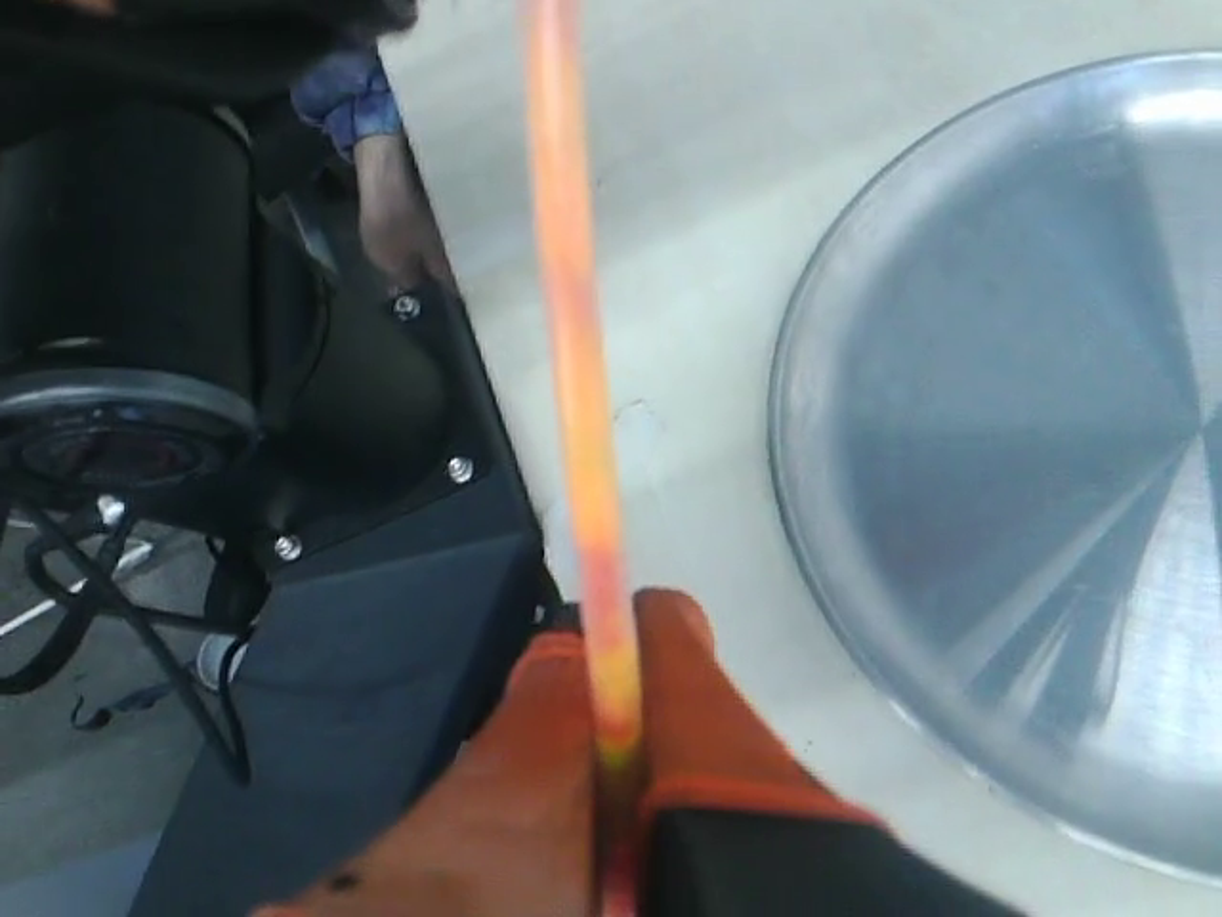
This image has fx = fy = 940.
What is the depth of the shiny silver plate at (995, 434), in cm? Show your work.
Physical size ~ 22.5 cm
Opposite edges: (995, 100), (995, 782)
Size in the image = 782 - 100 = 682 px
Depth = focal length * physical size / size in the image = 940 * 22.5 / 682 = 31.0 cm
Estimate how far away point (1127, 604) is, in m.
0.283
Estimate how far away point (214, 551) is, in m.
1.301
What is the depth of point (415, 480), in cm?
33.5
